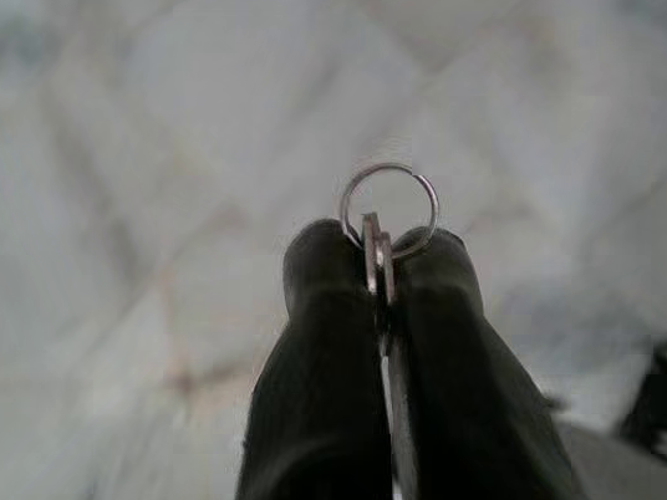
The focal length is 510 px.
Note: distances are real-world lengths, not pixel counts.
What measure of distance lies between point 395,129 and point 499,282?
0.738ft

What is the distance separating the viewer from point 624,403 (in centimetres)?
58.6

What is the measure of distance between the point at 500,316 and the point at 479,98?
26.3 centimetres

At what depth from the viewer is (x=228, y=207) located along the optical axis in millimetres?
636

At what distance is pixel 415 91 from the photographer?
0.618 m

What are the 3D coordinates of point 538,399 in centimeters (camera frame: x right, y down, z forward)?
(2.7, 1.9, 6.6)

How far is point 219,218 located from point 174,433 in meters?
0.271

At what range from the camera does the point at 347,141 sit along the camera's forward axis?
2.079 ft

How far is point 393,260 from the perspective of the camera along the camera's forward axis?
0.084 m

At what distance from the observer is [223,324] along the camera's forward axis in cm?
63.3

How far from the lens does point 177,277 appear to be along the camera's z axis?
0.640 metres

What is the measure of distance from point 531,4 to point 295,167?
35.2 cm

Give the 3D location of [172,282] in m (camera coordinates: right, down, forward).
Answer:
(-0.204, 0.041, 0.641)

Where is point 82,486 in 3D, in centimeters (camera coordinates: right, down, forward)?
(-31.4, 29.7, 64.2)

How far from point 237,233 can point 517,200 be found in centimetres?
34.3

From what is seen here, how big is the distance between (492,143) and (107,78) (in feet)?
1.763

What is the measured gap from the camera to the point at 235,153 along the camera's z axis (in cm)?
64.0

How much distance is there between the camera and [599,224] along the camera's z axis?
59.0 cm
